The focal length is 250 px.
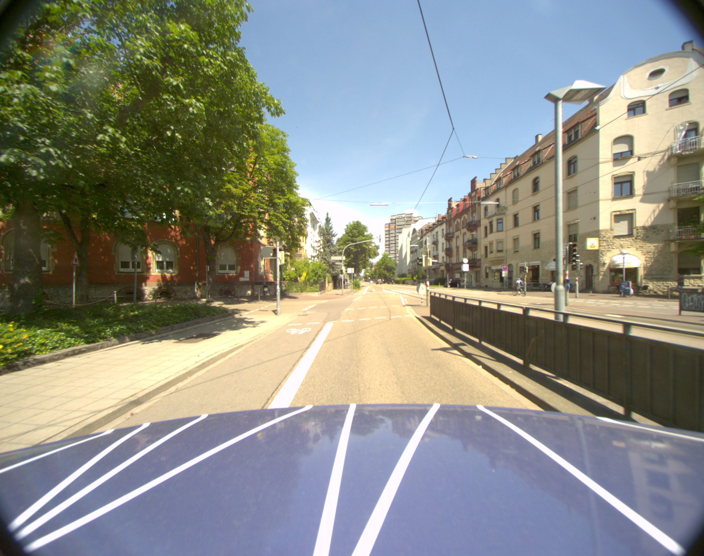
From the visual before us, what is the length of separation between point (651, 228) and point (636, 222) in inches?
43.9

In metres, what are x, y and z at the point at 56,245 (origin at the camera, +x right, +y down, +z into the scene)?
(-7.09, -0.85, 5.91)

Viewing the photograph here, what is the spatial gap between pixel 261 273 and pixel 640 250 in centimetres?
3355

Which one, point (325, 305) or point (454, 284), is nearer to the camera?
point (325, 305)

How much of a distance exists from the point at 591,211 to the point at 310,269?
95.2 ft

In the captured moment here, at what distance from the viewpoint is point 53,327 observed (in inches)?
255

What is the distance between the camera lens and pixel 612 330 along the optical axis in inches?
332

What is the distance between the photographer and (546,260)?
2901cm

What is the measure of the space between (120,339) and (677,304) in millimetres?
18271

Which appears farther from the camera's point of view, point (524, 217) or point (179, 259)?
point (524, 217)

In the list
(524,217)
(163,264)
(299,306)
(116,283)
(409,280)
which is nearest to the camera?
(299,306)

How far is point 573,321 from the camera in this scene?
10.4 m

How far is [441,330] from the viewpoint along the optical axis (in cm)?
817

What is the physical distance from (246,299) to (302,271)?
438 inches

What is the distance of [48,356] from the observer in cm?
451

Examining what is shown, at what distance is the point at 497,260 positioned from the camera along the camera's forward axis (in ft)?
122

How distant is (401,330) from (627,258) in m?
26.0

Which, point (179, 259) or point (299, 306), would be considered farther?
point (179, 259)

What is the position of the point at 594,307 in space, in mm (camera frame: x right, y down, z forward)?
(15487, 1704, 15878)

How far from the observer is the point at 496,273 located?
40.2 m

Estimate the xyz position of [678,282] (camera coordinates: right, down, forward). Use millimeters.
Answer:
(25103, 109, 19081)

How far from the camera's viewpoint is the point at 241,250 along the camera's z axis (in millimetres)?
22253

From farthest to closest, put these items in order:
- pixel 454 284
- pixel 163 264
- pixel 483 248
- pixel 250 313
pixel 454 284, pixel 483 248, pixel 163 264, pixel 250 313
